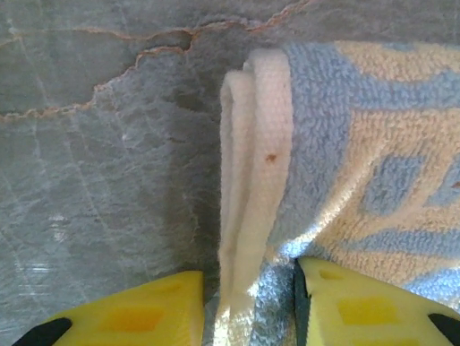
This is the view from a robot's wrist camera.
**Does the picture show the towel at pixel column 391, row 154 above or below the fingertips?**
above

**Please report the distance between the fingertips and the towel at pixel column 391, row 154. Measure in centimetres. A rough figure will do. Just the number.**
5

